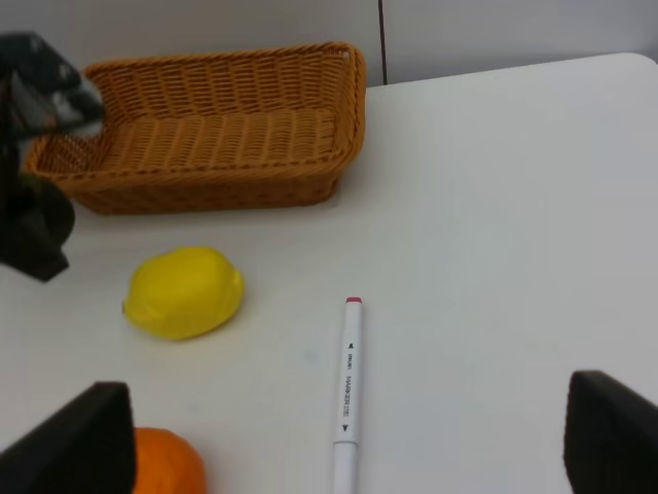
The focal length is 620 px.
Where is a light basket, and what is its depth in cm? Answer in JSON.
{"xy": [207, 180], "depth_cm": 50.5}
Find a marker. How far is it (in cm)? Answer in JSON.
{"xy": [349, 386], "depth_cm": 41.5}
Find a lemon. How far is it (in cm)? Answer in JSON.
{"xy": [186, 291], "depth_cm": 43.5}
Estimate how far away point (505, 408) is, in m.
0.403
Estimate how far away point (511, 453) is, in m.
0.383
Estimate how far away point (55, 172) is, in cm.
57.3
